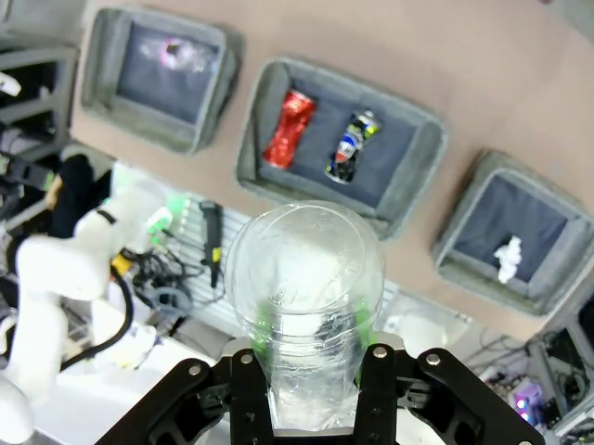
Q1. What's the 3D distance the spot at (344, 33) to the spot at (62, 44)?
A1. about 175.6 centimetres

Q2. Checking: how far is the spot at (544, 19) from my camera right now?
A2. about 35.9 centimetres

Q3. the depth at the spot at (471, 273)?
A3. about 56.8 centimetres

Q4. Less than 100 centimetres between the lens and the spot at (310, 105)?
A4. yes

